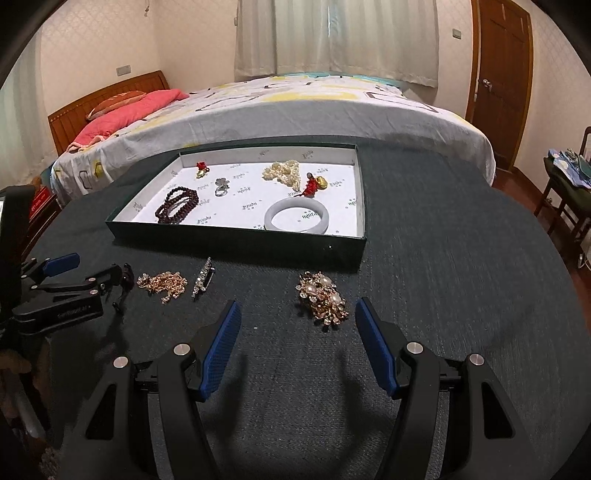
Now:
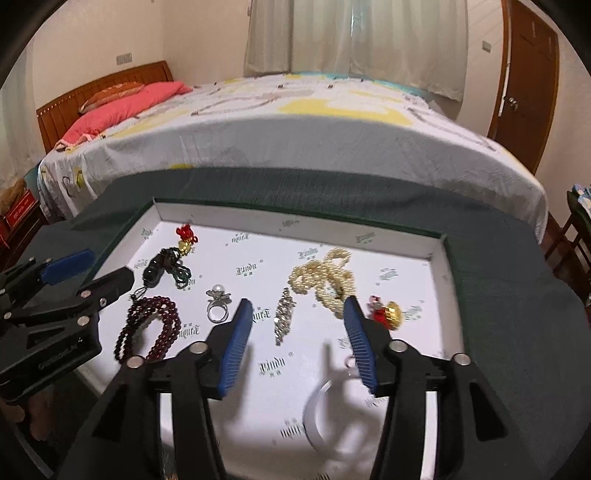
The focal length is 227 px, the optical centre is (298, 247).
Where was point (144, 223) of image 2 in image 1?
[172, 167]
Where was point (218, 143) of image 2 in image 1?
[219, 126]
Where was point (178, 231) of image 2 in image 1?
[197, 164]
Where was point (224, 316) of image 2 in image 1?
[224, 193]
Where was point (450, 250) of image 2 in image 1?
[359, 151]
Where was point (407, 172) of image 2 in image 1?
[354, 131]
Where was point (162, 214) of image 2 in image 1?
[184, 163]
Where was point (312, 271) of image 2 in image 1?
[275, 169]
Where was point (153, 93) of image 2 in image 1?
[155, 100]
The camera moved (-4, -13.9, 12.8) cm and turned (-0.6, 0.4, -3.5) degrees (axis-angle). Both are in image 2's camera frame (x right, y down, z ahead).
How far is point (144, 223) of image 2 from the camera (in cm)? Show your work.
Match in image 1: (172, 167)
Lens distortion: too large to triangulate
Estimated depth ~ 22.5 cm
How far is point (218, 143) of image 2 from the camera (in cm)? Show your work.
Match in image 1: (219, 126)
Lens distortion: too large to triangulate
Estimated depth ~ 37.8 cm
